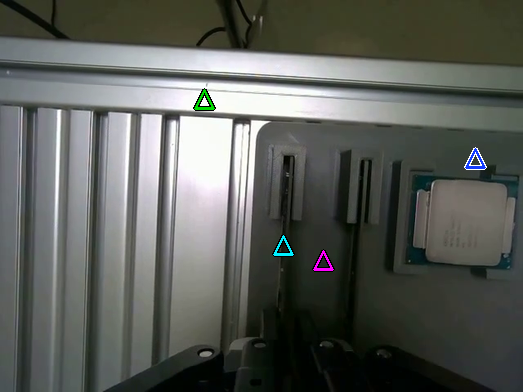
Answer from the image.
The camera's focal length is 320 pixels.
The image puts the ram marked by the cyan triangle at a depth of 6.3 in.
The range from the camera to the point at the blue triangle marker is 6.6 in.
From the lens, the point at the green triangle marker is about 7.0 in away.
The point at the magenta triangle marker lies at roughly 6.8 in from the camera.
